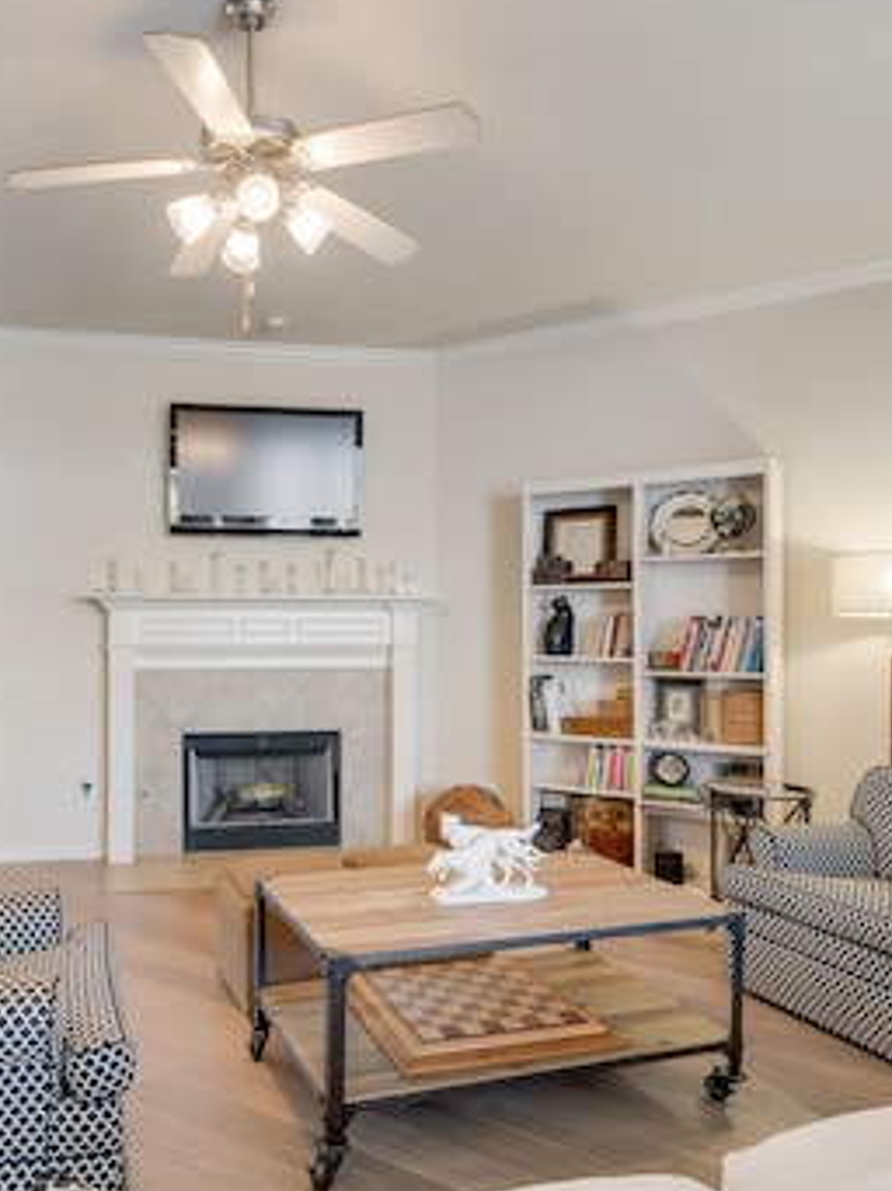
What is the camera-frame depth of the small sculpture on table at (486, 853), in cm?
271.7
